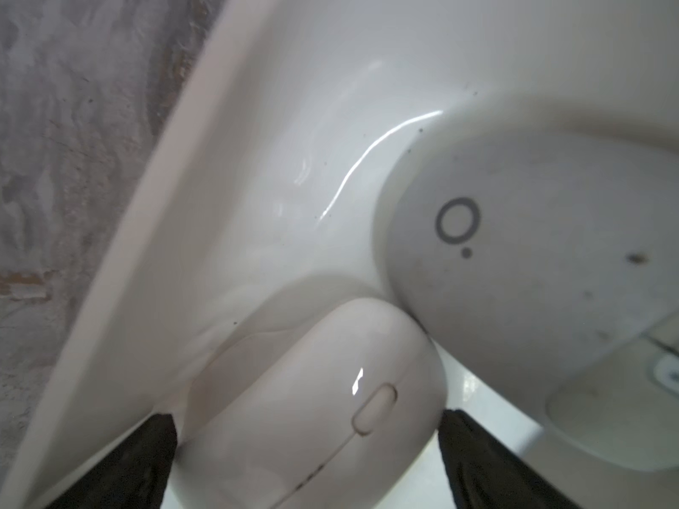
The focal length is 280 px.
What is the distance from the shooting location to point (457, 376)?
104 millimetres

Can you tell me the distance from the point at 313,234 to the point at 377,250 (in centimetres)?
2.2

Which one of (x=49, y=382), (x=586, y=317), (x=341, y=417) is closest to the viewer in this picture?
(x=586, y=317)

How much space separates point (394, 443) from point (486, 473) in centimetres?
2.6

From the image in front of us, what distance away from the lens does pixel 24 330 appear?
0.368ft

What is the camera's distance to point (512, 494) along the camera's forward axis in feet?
0.219

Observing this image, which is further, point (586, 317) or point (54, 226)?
point (54, 226)

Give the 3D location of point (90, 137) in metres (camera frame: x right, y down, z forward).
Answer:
(-0.094, -0.042, 0.098)

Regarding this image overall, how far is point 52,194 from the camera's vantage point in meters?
0.102

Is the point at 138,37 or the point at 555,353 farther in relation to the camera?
the point at 138,37

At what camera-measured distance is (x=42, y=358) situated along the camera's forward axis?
11.4cm

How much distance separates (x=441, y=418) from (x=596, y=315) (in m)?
0.054

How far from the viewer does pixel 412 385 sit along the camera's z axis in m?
0.093

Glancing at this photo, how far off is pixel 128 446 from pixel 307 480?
0.051 m

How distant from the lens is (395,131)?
91 millimetres

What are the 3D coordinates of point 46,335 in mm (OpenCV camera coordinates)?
(-131, 34, 112)

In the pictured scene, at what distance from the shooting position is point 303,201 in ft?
0.315
